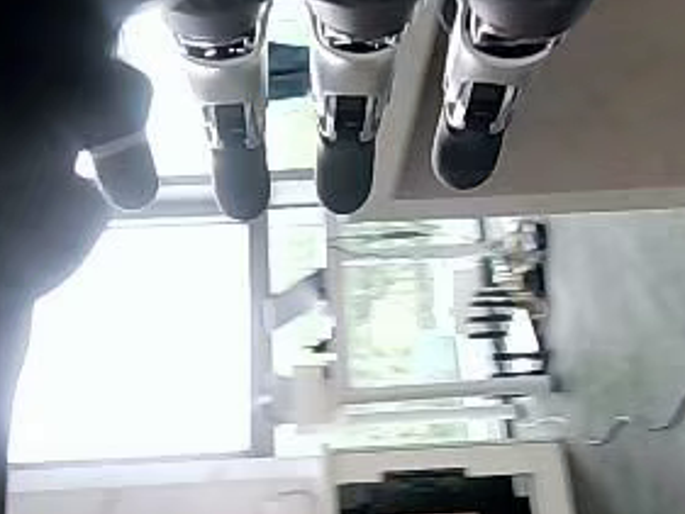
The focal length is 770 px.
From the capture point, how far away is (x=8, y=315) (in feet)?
0.20

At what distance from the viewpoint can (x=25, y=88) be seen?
0.183 ft

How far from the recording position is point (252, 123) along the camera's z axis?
0.17 meters

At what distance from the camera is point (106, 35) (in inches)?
2.40

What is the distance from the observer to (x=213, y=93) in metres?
0.15

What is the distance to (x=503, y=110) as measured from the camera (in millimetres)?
164
